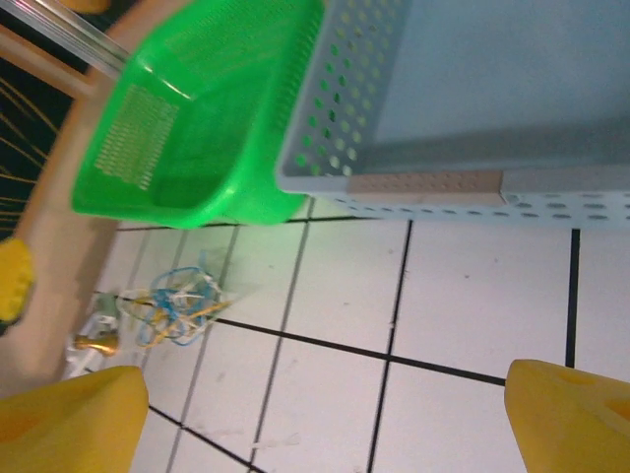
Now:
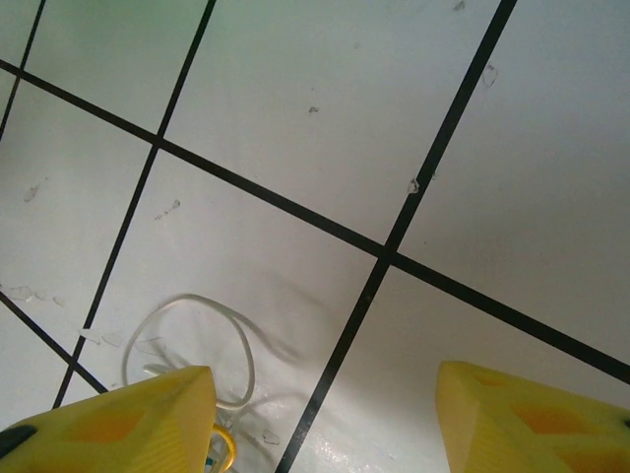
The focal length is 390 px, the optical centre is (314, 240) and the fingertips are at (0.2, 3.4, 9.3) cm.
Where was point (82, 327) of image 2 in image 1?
[253, 442]
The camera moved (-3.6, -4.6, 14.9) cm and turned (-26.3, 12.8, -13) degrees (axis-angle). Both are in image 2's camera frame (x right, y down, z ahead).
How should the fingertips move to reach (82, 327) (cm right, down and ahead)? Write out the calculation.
Same point in image 1: (253, 442)
Lens distortion: small
With the camera's turn undone = (253, 442) rotated by (26.3, -12.8, 13) degrees = (147, 227)
Shift in y = 227 - 327 = -100 px
Pixels from centre = 227 - 240 = -13 px
Depth = (focal length * move down - pixels from centre * move ahead) / shift = (390 * (-4.6) - (-13) * 14.9) / (-100) = (-1794 - (-193.7)) / (-100) = -1600.3 / (-100) = 16.0 cm
Right of the camera: about -9.7 cm
Down from the camera: about 3.6 cm
Offset = (right, down, depth) - fingertips = (-9.7, 3.6, 16.0) - (0.2, 3.4, 9.3) = (-9.9, 0.2, 6.7) cm
Is that point where the fingertips would close? no
